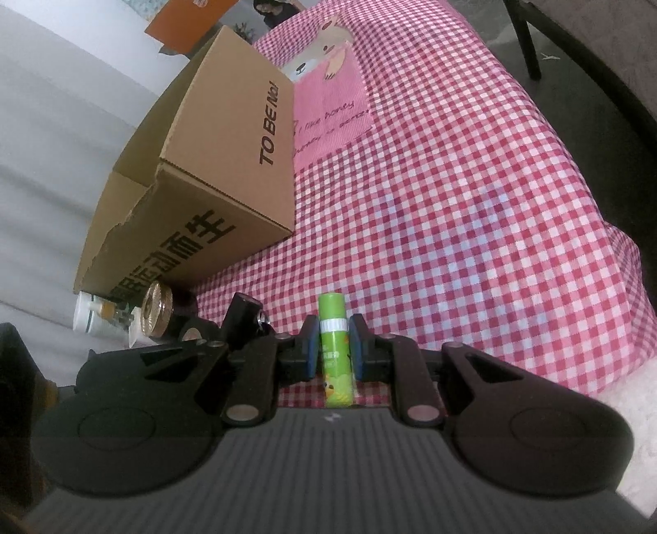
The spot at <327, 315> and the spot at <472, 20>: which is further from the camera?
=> The spot at <472, 20>
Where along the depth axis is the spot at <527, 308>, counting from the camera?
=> Approximately 0.116m
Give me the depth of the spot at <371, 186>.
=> Approximately 0.193m
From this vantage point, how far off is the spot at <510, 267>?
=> Approximately 0.127m
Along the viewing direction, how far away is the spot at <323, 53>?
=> Approximately 0.300m
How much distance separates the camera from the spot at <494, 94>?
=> Approximately 0.157m
